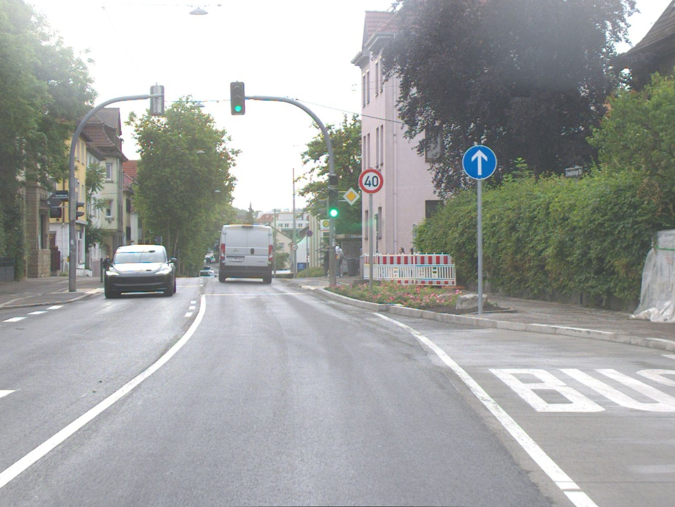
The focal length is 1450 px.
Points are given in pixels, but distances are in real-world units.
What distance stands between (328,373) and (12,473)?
23.3ft

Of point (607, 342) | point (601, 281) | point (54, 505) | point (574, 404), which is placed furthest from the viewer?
point (601, 281)

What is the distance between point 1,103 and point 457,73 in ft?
45.5

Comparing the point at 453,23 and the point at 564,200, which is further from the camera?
the point at 453,23

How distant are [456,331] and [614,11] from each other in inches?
862

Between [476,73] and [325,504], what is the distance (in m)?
36.9

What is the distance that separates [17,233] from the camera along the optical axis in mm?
60315

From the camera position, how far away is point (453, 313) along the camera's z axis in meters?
25.9

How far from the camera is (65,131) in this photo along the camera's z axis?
57335 mm

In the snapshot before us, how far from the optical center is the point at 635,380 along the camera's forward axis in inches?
596

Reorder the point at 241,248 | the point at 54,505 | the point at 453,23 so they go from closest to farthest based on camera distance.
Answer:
the point at 54,505 < the point at 453,23 < the point at 241,248

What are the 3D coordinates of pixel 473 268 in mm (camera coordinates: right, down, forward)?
(3877, 423, 41067)

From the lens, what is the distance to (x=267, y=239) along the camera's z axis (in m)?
54.9

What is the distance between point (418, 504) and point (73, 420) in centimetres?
439

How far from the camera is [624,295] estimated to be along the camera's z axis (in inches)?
1056

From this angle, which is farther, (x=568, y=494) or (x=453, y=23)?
(x=453, y=23)

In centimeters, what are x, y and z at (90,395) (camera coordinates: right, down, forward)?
(-233, 133, 1363)

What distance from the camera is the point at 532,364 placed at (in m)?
17.1

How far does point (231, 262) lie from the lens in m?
55.2

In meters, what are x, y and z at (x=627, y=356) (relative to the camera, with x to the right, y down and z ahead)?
(3.63, 1.28, 18.12)

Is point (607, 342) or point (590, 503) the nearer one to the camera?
point (590, 503)

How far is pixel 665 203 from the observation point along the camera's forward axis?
24.3 m

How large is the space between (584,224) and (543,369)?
1235cm
